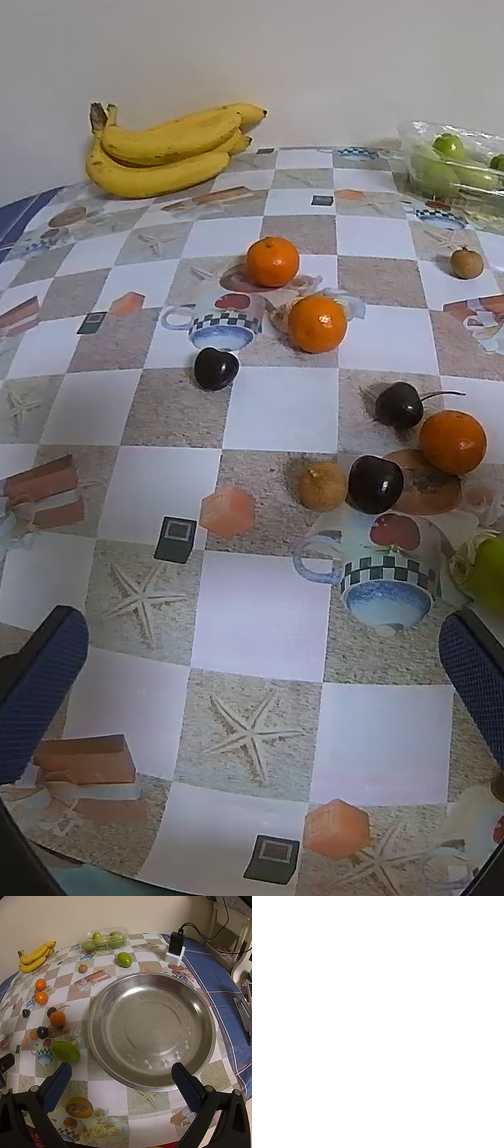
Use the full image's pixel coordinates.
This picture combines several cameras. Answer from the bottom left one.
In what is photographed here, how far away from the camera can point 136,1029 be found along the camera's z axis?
0.22 meters

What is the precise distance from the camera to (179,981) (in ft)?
0.79

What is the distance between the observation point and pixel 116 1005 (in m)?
0.25

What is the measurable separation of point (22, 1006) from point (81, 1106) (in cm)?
36.9

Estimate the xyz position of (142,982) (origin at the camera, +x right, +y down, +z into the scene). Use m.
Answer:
(0.037, -0.089, 0.259)

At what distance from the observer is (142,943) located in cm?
38.9

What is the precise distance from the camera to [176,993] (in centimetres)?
25.4

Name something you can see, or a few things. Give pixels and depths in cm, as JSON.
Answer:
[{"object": "metal plate", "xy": [204, 1005], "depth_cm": 20.5}]

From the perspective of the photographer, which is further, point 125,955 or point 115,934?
point 115,934

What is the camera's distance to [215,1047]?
19.1cm

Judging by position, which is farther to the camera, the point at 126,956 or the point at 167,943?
the point at 167,943

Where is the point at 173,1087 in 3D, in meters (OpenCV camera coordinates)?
(0.069, 0.092, 0.141)

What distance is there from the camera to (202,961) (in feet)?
1.09

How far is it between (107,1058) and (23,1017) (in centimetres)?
29.2

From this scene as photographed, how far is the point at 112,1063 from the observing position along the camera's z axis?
17.4cm

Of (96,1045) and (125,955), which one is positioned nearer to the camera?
(96,1045)

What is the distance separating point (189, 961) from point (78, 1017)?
15.31 inches

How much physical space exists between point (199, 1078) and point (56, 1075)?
8.60 inches
